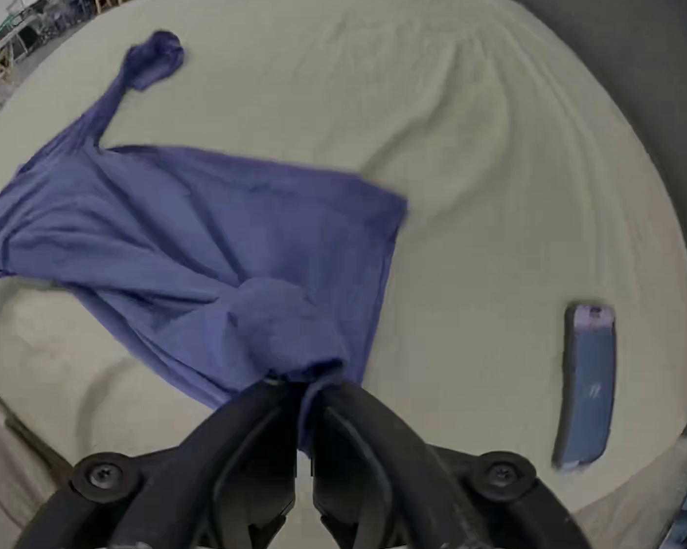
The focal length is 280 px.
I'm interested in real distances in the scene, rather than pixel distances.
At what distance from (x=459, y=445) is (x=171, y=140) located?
0.403 m

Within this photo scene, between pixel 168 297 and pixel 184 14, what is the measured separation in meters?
0.744

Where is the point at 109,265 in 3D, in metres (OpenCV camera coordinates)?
(-0.193, -0.002, 0.176)

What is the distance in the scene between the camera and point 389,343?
0.200 metres

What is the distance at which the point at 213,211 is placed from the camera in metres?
0.166

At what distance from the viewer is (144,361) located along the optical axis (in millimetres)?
172

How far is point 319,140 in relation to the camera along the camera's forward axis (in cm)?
25.1

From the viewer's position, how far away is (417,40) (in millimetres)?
337

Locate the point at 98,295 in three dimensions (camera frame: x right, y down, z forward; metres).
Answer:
(-0.203, 0.024, 0.171)

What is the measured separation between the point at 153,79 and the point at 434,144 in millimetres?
419

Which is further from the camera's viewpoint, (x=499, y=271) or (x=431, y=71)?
(x=431, y=71)

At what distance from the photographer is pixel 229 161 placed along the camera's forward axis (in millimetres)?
199

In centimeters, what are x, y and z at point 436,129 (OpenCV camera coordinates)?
(10.6, -15.2, 26.6)

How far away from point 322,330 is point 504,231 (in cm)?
19.5

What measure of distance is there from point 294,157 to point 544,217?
264 millimetres

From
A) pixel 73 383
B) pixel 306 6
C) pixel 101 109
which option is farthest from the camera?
pixel 306 6

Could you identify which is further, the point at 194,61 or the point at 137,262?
the point at 194,61

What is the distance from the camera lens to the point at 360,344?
198 millimetres

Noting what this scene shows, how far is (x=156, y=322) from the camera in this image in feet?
0.493

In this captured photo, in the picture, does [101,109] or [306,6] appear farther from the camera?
[306,6]

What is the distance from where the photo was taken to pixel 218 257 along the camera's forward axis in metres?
0.174

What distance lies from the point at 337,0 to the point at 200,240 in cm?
61.7

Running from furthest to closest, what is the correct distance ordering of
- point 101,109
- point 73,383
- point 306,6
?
point 306,6
point 101,109
point 73,383
